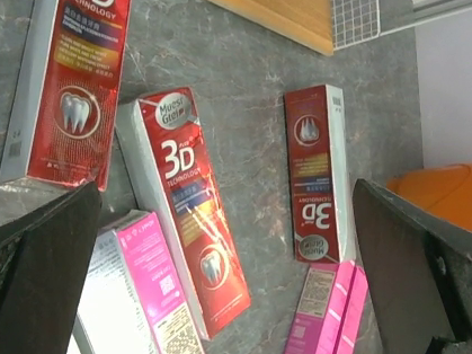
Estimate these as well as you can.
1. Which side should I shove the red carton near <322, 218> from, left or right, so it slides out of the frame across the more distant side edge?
Right.
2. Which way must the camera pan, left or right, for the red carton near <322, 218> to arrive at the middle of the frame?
Right.
